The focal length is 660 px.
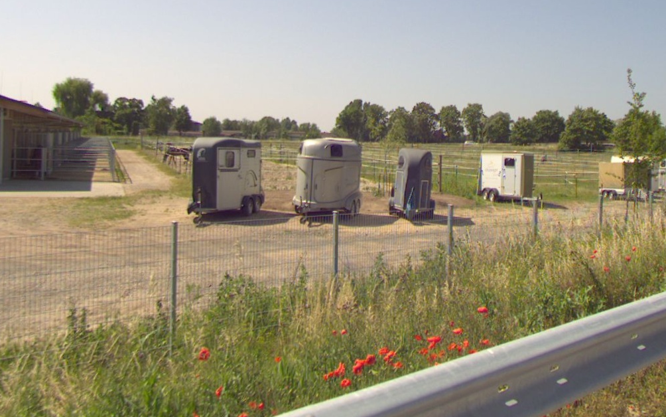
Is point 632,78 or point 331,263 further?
point 632,78

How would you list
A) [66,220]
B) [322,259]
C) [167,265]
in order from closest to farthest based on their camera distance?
1. [167,265]
2. [322,259]
3. [66,220]

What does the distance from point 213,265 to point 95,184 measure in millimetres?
21558

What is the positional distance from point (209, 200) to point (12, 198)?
33.4 ft

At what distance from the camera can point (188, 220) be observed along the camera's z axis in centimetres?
2257

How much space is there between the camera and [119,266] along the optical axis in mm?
14909

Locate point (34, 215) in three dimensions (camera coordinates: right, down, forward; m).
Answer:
(-10.10, 0.19, 23.02)

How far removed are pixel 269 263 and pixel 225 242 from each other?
10.2 ft

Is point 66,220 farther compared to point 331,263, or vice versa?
point 66,220

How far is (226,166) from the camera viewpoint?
83.5 ft

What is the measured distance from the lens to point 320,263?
15823 millimetres

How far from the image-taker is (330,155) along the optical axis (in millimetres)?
23113

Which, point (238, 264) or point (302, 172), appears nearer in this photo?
point (238, 264)

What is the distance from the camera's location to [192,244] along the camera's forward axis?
18.2 metres

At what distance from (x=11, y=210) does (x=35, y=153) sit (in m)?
12.8

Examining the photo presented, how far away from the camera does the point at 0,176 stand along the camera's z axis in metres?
34.1

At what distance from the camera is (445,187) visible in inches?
1494

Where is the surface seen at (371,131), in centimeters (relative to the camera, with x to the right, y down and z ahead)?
(180, -348, 3069)

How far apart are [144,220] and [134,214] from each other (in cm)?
152

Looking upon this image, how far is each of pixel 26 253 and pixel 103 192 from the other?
1484 cm

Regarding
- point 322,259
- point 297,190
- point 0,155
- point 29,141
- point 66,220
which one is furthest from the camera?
point 29,141

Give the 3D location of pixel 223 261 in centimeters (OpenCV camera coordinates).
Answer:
(-255, 118, 1582)

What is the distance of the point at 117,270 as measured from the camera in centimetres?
1445
